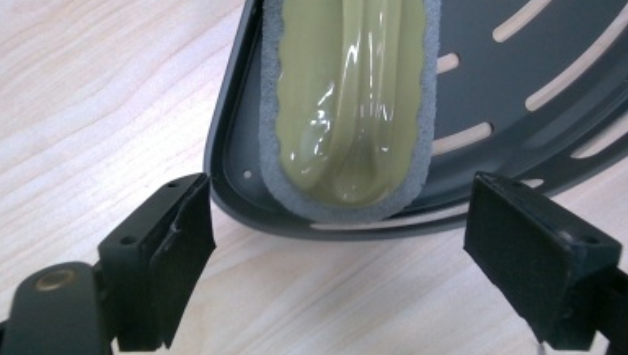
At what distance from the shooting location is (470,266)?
197 millimetres

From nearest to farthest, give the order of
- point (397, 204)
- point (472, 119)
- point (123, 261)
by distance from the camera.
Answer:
point (123, 261) → point (397, 204) → point (472, 119)

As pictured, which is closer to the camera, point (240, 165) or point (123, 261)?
point (123, 261)

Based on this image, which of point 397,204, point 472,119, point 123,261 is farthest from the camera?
point 472,119

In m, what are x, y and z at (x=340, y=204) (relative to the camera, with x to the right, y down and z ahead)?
(0.011, 0.011, 0.148)

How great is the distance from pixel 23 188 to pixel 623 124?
0.312 m

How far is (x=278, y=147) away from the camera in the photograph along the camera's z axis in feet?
0.501

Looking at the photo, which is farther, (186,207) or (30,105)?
(30,105)

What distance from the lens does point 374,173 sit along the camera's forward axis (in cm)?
14.2

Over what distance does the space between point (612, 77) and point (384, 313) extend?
0.176 m

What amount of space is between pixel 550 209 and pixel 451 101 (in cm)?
12.0

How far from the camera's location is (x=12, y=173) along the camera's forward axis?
6.74 inches

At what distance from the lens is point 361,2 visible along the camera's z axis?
5.14 inches

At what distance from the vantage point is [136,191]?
0.178m

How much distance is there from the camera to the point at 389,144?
0.468 ft

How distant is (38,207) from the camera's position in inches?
6.85

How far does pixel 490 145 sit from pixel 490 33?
0.058 meters

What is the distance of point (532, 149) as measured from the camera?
7.50 inches

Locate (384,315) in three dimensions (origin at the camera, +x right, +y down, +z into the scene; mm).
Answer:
(38, 75, 196)

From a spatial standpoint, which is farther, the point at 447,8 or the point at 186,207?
the point at 447,8

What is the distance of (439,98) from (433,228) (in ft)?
0.222

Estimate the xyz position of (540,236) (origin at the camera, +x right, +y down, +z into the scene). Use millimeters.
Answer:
(45, 12, 72)
